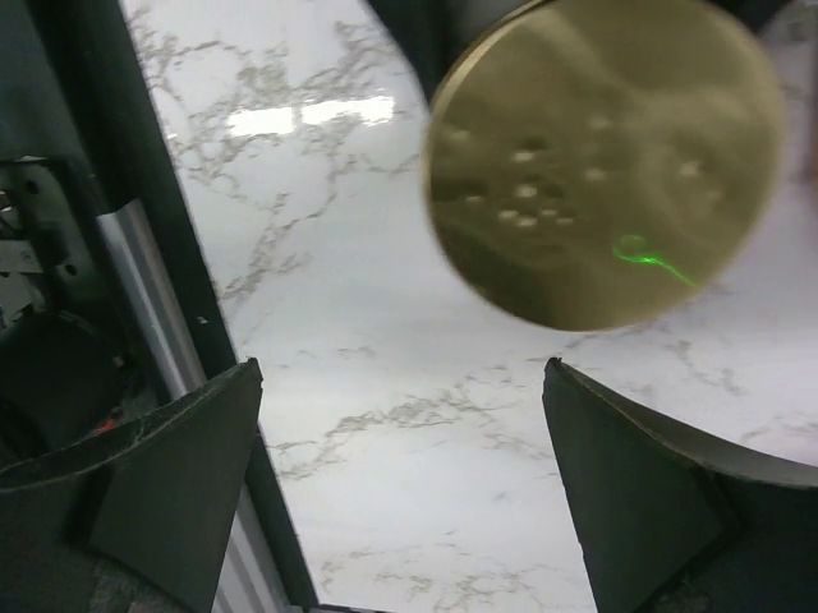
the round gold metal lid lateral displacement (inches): right by 1.9
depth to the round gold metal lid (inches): 4.6
